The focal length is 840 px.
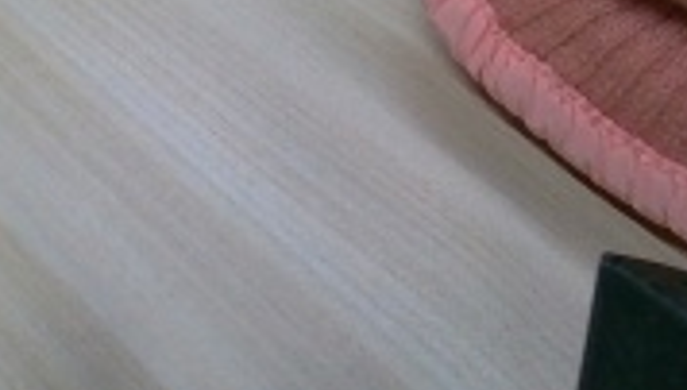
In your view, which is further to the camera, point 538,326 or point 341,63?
point 341,63

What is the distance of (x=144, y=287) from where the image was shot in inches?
5.47

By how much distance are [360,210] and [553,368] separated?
40 millimetres

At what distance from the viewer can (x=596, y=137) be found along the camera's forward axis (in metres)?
0.147

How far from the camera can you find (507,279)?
0.145 m

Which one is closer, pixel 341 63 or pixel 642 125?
pixel 642 125

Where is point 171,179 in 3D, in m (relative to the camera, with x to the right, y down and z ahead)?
(-0.031, -0.003, 0.150)

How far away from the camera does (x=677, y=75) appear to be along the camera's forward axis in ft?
0.453

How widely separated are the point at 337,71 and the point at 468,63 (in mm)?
25

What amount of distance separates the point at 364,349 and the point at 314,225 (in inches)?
0.93

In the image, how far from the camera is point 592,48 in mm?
144

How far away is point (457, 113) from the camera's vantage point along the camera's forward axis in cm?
16.1

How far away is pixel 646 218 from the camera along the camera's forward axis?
152 mm

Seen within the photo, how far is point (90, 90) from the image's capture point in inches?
6.22

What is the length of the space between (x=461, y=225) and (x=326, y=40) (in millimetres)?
46

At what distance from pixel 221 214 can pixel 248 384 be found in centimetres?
3.1

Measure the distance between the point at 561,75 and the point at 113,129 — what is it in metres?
0.079

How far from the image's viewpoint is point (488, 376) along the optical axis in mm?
137

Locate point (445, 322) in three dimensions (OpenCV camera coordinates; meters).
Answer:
(0.016, 0.021, 0.140)

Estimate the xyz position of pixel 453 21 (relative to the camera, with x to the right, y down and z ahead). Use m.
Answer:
(0.018, -0.030, 0.154)

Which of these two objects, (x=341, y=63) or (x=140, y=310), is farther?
(x=341, y=63)
